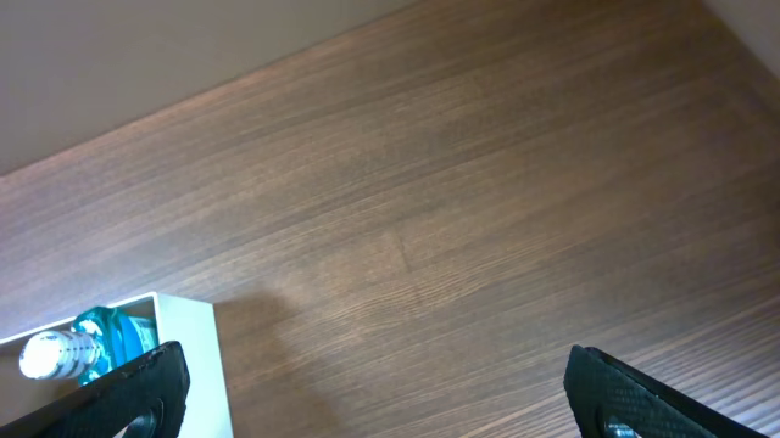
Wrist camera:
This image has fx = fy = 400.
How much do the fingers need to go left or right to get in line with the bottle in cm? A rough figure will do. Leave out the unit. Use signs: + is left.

22

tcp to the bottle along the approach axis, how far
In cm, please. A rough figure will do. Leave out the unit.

17

